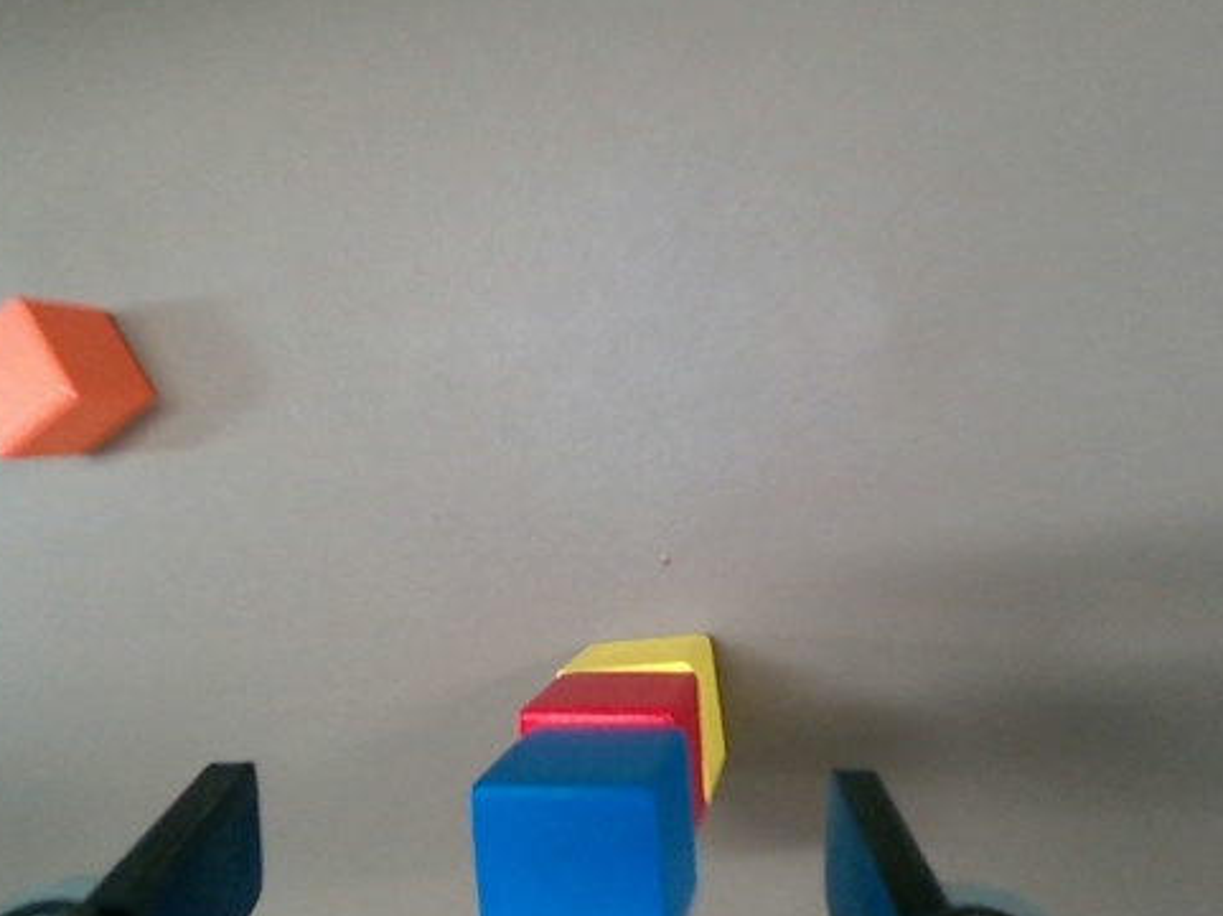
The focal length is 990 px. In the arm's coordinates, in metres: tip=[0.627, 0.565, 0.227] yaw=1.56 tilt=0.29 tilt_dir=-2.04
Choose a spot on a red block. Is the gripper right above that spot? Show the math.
Red block: pixel (580, 700)
Where the gripper would land: (740, 597)
Gap right in the picture ≈ -0.038 m
Gap up in the picture ≈ -0.020 m
Picture right, in the arm's axes = (cos(yaw), sin(yaw)) = (cos(1.56), sin(1.56)) = (0.011, 1.000)
Picture up, in the arm's axes = (-sin(yaw), cos(yaw)) = (-1.000, 0.011)
Move = gap right · picture right + gap up · picture up = -0.038 · (0.011, 1.000) + (-0.020) · (-1.000, 0.011) = (0.020, -0.038) m
New position = tip + move = (0.627, 0.565) + (0.020, -0.038) = (0.647, 0.527) m
Distance to move = √(0.020² + (-0.038)²) = 0.043 m
Lined up (within 0.02 m)? 0.043 ≥ 0.02, so no
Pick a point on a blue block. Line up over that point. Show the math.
Blue block: pixel (580, 815)
Where the gripper would land: (740, 597)
Gap right in the picture ≈ -0.017 m
Gap up in the picture ≈ -0.029 m
Picture right, in the arm's axes = (cos(yaw), sin(yaw)) = (cos(1.56), sin(1.56)) = (0.011, 1.000)
Picture up, in the arm's axes = (-sin(yaw), cos(yaw)) = (-1.000, 0.011)
Move = gap right · picture right + gap up · picture up = -0.017 · (0.011, 1.000) + (-0.029) · (-1.000, 0.011) = (0.029, -0.017) m
New position = tip + move = (0.627, 0.565) + (0.029, -0.017) = (0.656, 0.548) m
Distance to move = √(0.029² + (-0.017)²) = 0.034 m
Lined up already (within 0.02 m)? 0.034 ≥ 0.02, so no
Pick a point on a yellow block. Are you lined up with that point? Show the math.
Yellow block: pixel (682, 652)
Where the gripper would land: (740, 597)
Gap right in the picture ≈ -0.018 m
Gap up in the picture ≈ -0.017 m
Picture right, in the arm's axes = (cos(yaw), sin(yaw)) = (cos(1.56), sin(1.56)) = (0.011, 1.000)
Picture up, in the arm's axes = (-sin(yaw), cos(yaw)) = (-1.000, 0.011)
Move = gap right · picture right + gap up · picture up = -0.018 · (0.011, 1.000) + (-0.017) · (-1.000, 0.011) = (0.017, -0.018) m
New position = tip + move = (0.627, 0.565) + (0.017, -0.018) = (0.644, 0.547) m
Distance to move = √(0.017² + (-0.018)²) = 0.025 m
Lined up (within 0.02 m)? 0.025 ≥ 0.02, so no
